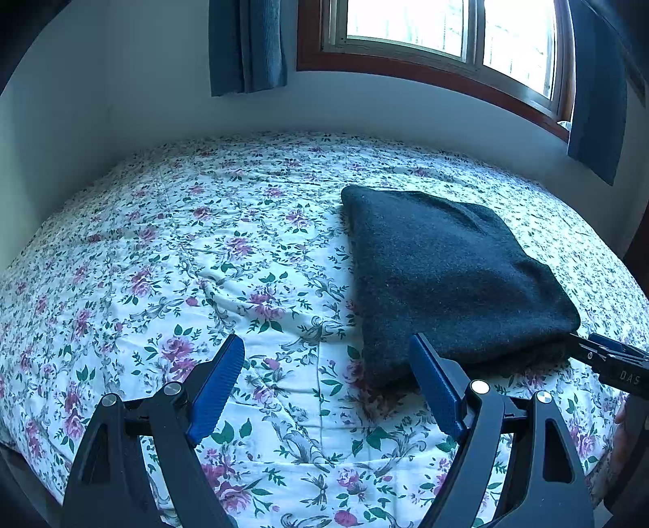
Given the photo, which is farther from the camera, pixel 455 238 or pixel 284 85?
pixel 284 85

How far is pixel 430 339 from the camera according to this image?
0.15 meters

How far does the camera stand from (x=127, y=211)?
13.80 inches

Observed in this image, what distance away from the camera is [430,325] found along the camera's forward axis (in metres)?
0.17

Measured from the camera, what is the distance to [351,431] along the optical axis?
137mm

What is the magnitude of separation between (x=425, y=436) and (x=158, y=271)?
299 mm

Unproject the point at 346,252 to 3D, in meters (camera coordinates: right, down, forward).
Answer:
(0.023, -0.023, 0.285)

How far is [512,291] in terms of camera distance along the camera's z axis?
187 millimetres

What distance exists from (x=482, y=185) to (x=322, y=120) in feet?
1.75

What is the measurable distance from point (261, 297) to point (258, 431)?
120mm

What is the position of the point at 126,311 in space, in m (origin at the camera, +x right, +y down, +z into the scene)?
(-0.198, 0.040, 0.186)

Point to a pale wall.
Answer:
(142, 81)

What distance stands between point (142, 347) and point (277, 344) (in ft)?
0.40

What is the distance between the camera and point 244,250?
27.7cm

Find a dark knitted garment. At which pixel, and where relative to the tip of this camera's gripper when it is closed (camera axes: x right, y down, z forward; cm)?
(450, 276), offset (10.8, -3.1, 6.6)

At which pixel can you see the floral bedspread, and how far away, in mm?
[203, 264], 252 mm

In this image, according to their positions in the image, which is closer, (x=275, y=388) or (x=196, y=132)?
(x=275, y=388)

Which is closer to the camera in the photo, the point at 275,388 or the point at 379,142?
the point at 275,388

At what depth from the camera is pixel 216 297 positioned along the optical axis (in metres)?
0.21

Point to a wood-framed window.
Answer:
[446,40]

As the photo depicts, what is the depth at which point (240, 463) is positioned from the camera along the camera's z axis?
0.370 feet
